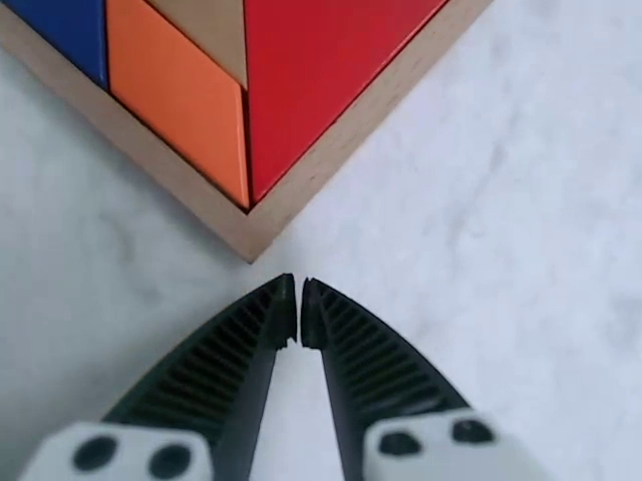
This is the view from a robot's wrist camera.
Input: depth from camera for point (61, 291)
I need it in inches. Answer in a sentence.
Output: From the viewpoint of this photo, point (61, 291) is 6 in away.
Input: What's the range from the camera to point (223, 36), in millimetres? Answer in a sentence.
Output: In this image, the depth of point (223, 36) is roughly 133 mm.
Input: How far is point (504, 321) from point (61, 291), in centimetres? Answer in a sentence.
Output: The distance separating point (504, 321) and point (61, 291) is roughly 14 cm.
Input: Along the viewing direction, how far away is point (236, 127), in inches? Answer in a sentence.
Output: In this image, the depth of point (236, 127) is roughly 5 in.
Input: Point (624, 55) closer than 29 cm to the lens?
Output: yes
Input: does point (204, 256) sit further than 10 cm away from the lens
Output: yes
